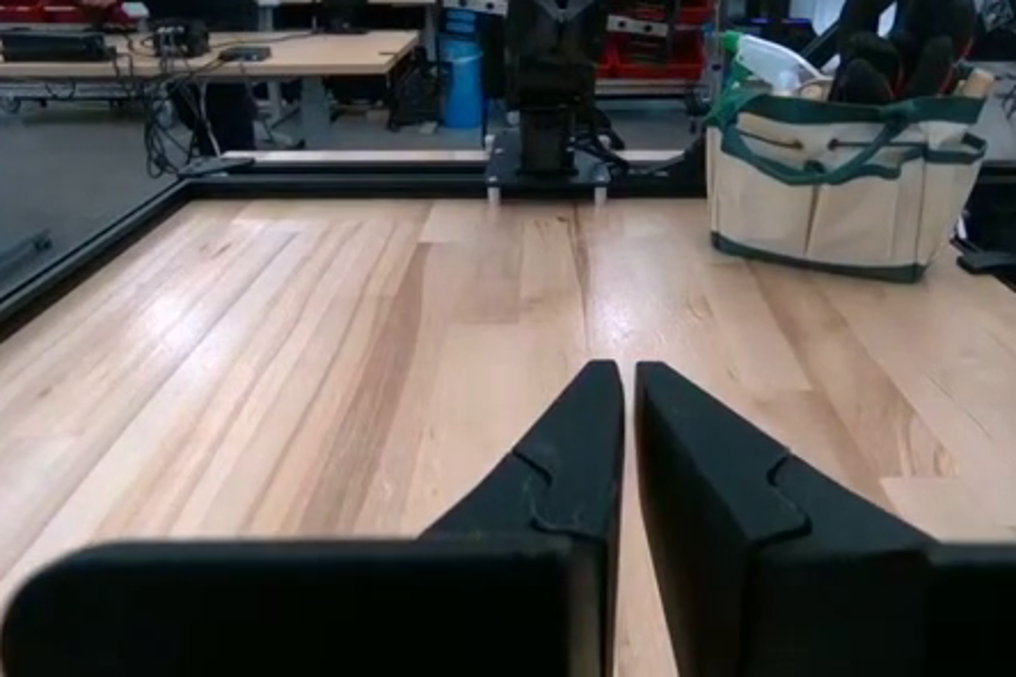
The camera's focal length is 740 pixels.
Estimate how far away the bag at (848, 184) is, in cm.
55.0
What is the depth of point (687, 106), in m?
4.554
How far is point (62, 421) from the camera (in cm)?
40.6
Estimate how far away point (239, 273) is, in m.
0.588
